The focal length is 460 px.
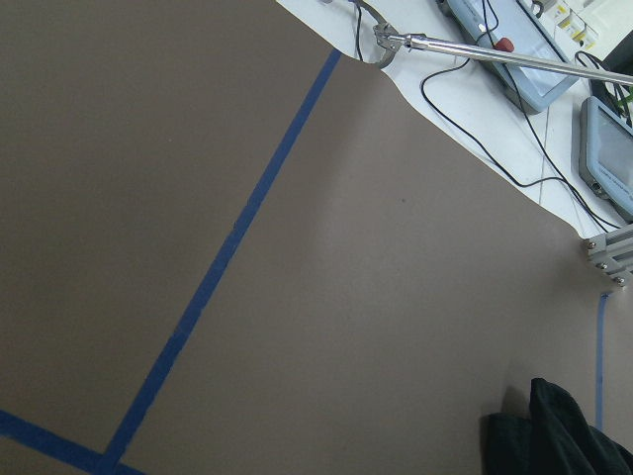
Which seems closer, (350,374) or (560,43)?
(350,374)

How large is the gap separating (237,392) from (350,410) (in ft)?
0.28

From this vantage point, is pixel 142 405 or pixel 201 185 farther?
pixel 201 185

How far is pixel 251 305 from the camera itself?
0.32 metres

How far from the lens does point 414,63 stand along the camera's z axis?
0.70m

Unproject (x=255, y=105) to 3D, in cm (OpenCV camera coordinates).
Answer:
(-5.1, -11.2, 38.4)

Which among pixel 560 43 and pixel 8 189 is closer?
pixel 8 189

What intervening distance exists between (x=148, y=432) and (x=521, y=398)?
31.8 cm

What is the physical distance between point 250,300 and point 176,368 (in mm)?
66

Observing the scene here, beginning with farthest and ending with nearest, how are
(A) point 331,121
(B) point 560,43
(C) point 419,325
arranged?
(B) point 560,43 → (A) point 331,121 → (C) point 419,325

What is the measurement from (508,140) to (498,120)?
0.04m

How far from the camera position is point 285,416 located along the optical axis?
30.2 centimetres

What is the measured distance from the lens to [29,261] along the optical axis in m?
0.26

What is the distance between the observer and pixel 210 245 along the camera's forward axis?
319 millimetres

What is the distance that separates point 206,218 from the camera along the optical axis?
0.33m

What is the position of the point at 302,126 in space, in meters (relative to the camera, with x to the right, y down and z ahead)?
(-0.013, -0.099, 0.400)

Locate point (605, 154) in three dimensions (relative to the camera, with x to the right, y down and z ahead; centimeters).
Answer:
(53.1, -15.7, 84.3)

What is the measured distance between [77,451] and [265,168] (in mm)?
226

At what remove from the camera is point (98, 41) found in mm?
334

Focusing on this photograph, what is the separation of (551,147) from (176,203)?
72.0 centimetres

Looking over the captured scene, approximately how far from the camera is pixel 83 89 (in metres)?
0.32

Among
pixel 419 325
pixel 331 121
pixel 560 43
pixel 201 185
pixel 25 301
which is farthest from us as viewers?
pixel 560 43

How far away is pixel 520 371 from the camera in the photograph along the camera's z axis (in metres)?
0.42
